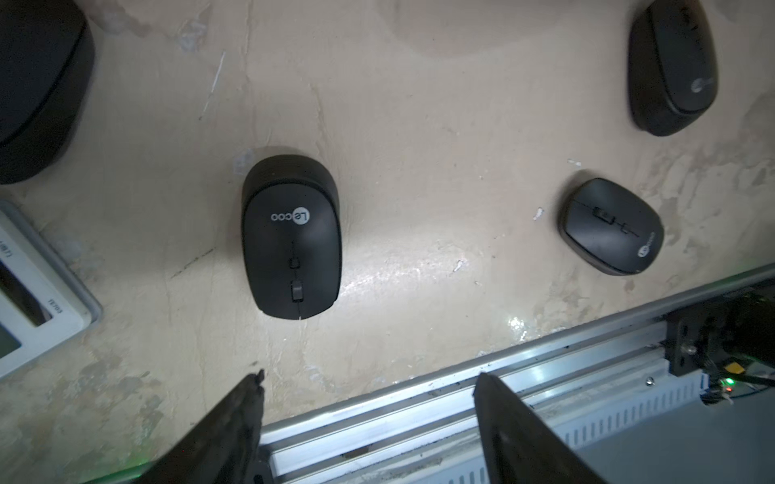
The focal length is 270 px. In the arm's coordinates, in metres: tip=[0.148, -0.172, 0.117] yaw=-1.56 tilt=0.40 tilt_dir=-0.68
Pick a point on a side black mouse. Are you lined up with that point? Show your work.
Side black mouse: pixel (674, 71)
Where the gripper would land: (340, 286)
Gap right in the image ≈ 0.246 m
Gap up in the image ≈ 0.143 m
Image right, in the arm's axes = (cos(yaw), sin(yaw)) = (cos(-1.56), sin(-1.56)) = (0.011, -1.000)
Image up, in the arm's axes = (-sin(yaw), cos(yaw)) = (1.000, 0.011)
Move = gap right * image right + gap up * image up = 0.246 * (0.011, -1.000) + 0.143 * (1.000, 0.011) = (0.146, -0.244) m
Goal = tip + move = (0.148, -0.172) + (0.146, -0.244) = (0.294, -0.416) m
Length of the move = sqrt(0.146^2 + (-0.244)^2) = 0.284 m
Lined up (within 0.02 m)? 0.284 >= 0.02, so no
